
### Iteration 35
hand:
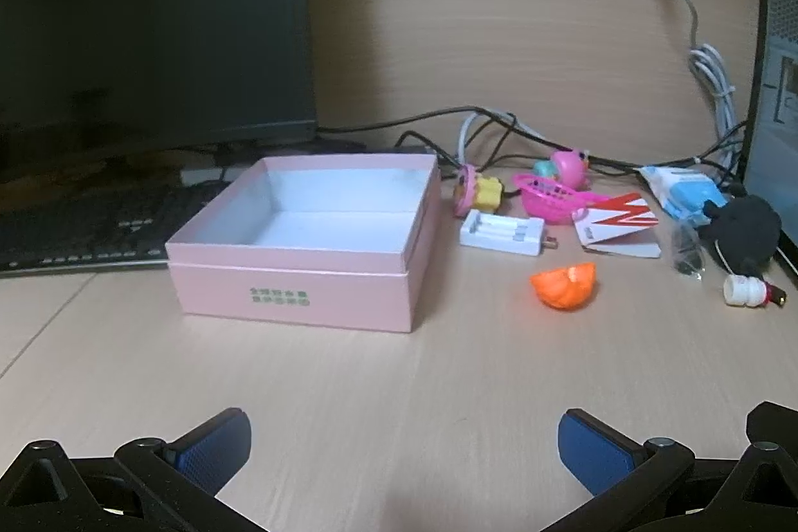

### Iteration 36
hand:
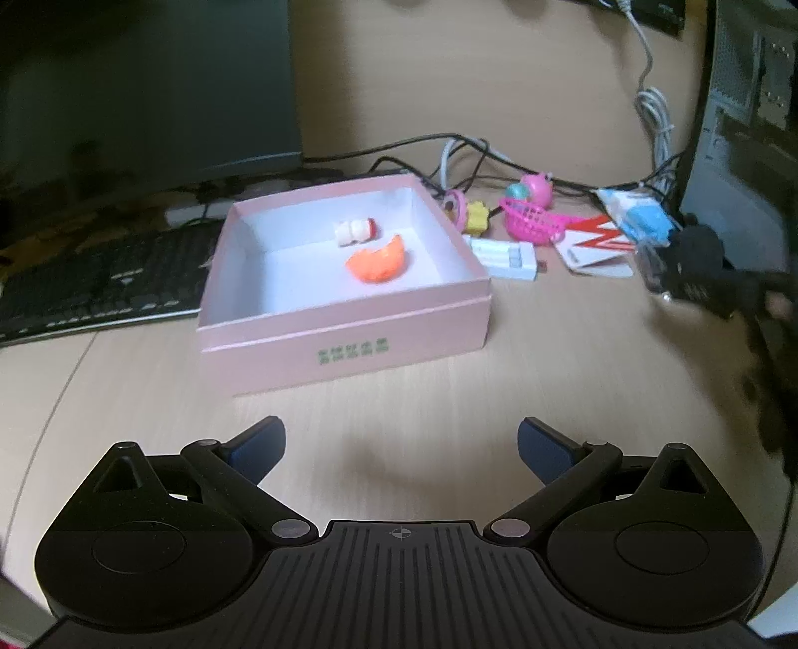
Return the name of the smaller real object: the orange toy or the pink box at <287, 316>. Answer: the orange toy
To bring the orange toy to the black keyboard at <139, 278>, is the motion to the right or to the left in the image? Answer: left
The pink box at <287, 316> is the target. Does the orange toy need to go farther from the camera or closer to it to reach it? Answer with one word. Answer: closer
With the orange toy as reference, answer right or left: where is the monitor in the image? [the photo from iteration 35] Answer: left
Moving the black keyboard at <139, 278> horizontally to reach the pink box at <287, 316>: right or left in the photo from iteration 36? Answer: right
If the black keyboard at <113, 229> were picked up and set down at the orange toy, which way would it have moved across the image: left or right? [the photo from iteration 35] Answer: right
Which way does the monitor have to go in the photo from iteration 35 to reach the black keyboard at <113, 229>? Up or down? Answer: down
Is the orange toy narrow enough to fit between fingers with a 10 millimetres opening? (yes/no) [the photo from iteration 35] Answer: no
